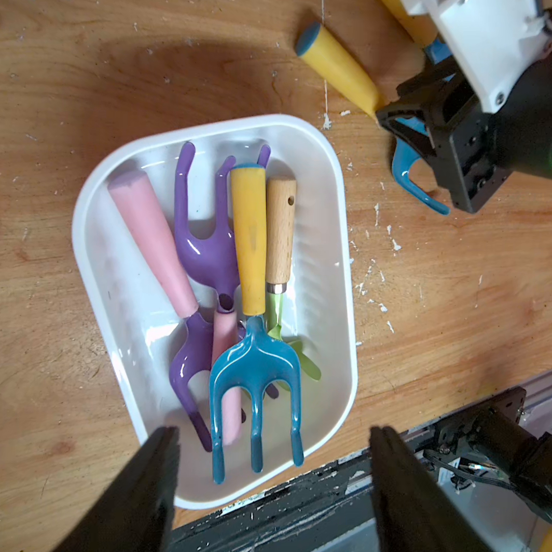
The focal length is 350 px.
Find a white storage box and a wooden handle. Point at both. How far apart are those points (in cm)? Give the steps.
White storage box: pixel (141, 325), depth ≈ 26.0 cm
Wooden handle: pixel (283, 187), depth ≈ 25.9 cm
Offset across the image ≈ 14.3 cm
Depth offset = 26.0 - 25.9 = 0.1 cm
Straight-line distance = √(offset across the image² + depth offset²) = √(14.3² + 0.1²) = 14.3 cm
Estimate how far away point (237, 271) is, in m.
0.261
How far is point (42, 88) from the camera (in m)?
0.204
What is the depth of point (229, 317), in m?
0.260
